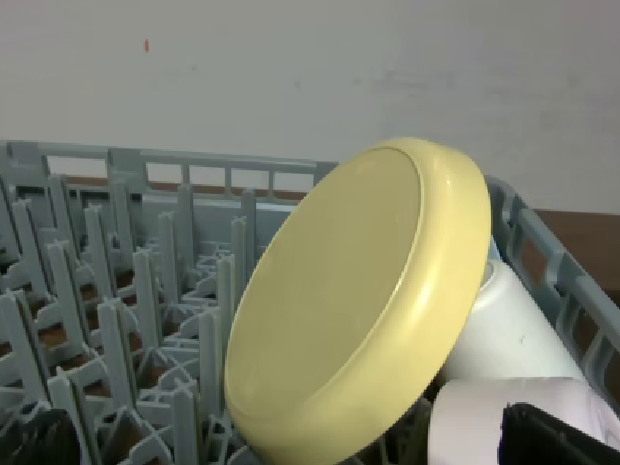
In order to align with the yellow plate at pixel <357, 304>, should the arm translate left or right?
=> right
Robot, how far forward along the approach axis is the yellow plate at pixel <357, 304> from your fingertips in inches? Digits only.
=> 3.7
